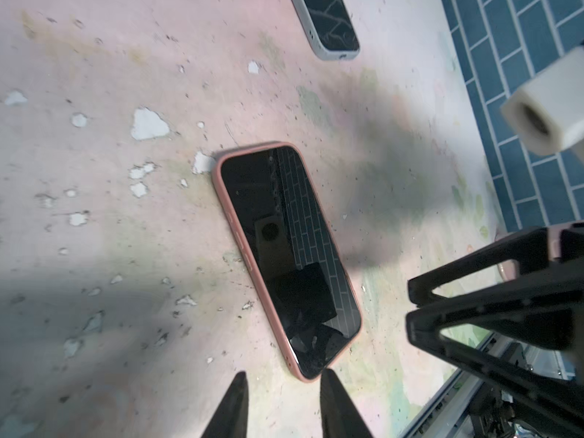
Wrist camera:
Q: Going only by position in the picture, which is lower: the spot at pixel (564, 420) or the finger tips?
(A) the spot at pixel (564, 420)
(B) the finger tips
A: A
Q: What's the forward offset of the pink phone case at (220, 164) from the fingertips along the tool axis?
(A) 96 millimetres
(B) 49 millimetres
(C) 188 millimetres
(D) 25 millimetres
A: A
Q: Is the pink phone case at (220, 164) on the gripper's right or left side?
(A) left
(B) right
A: A
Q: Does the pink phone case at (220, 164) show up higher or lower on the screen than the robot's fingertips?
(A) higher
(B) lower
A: A
